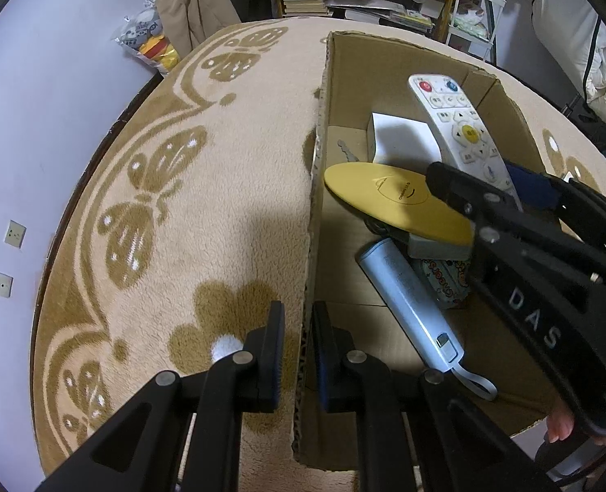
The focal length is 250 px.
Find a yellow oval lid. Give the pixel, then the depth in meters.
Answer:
(394, 196), 0.167 meters

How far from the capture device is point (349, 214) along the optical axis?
201 millimetres

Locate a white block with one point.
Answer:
[403, 140]

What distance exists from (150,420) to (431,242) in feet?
0.57

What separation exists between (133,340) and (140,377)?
3.5 centimetres

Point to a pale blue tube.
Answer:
(411, 300)

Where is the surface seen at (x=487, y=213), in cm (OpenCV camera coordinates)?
(6.6, -1.1, 7.1)

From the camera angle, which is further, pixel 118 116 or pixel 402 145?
pixel 118 116

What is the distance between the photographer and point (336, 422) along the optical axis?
6.14 inches

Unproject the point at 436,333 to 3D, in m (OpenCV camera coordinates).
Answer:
(0.092, 0.060, 0.149)

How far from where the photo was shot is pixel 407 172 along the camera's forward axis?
176 millimetres

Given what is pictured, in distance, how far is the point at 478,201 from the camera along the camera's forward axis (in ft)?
0.27

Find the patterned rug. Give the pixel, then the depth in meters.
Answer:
[203, 206], 0.215 meters

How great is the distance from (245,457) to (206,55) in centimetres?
55.0

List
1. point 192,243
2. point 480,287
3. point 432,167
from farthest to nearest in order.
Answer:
point 192,243
point 432,167
point 480,287

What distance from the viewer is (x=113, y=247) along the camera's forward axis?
217 mm

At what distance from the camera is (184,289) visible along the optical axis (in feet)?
0.64

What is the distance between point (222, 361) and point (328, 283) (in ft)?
0.40

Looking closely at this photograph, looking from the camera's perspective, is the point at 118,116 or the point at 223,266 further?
the point at 118,116

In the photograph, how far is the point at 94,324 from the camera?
0.631 ft

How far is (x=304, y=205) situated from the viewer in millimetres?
207

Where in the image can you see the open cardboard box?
(500, 113)
